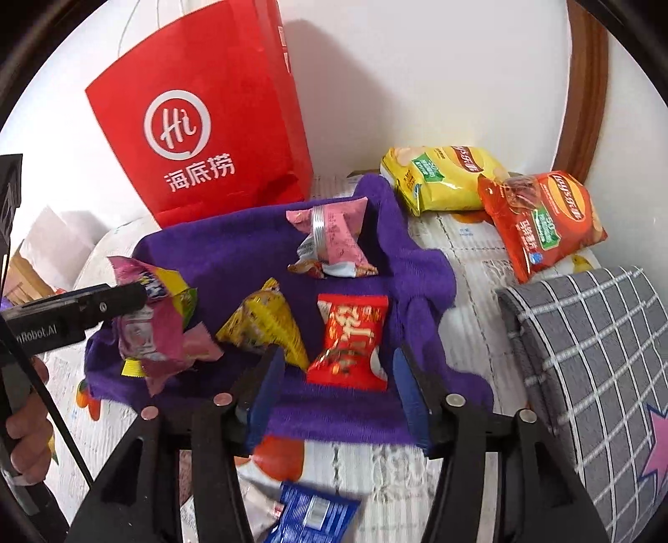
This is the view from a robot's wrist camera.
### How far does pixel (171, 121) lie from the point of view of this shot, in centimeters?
18.1 centimeters

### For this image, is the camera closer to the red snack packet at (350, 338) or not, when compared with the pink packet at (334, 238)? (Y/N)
Y

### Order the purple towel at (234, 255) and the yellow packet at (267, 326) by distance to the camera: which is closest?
the yellow packet

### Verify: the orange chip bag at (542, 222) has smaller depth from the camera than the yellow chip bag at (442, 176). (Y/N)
Y

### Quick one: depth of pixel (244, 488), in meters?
0.132 meters

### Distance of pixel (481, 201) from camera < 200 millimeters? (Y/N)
N

